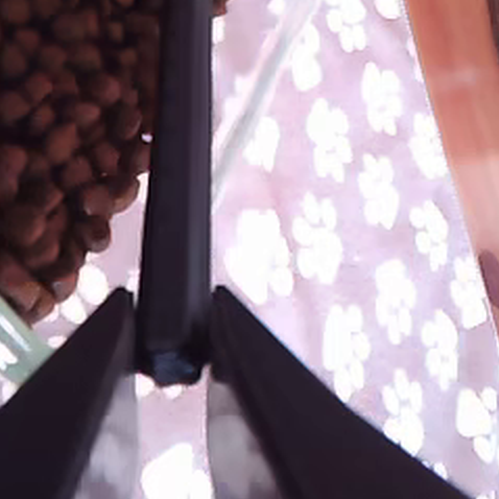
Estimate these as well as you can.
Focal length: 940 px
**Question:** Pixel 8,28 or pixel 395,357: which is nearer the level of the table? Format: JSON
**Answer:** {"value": "pixel 395,357"}

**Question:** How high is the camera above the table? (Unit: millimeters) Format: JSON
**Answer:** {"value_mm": 176}

